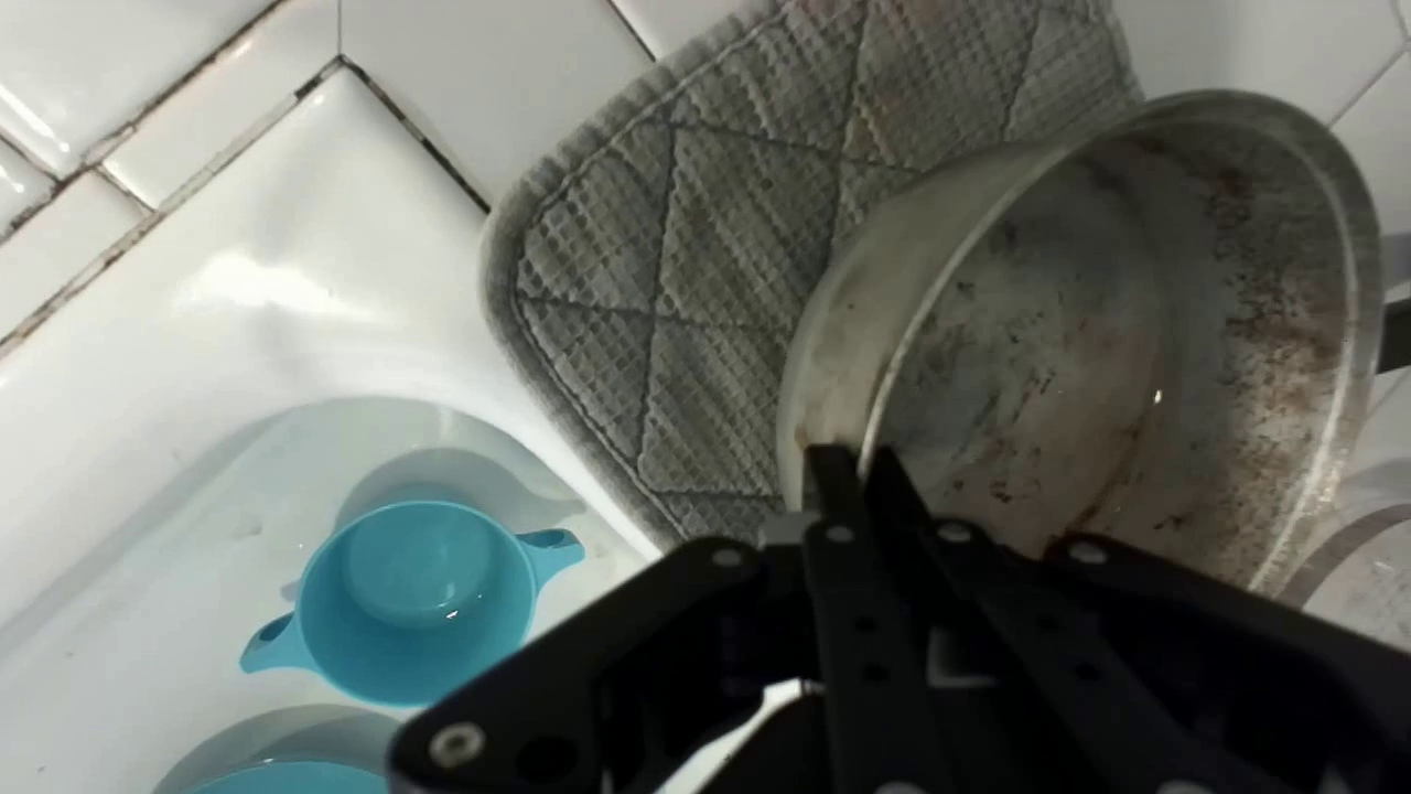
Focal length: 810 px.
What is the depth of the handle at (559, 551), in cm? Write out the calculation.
Real size ~ 2.4 cm
Opposite edges: (530, 562), (581, 543)
Apparent size = sqrt((581 - 530)**2 + (562 - 543)**2) = 54 px
Depth = focal length * real size / apparent size = 810 * 2.4 / 54 = 36.0 cm
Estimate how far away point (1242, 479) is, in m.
0.219
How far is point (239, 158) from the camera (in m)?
0.179
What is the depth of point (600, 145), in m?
0.195
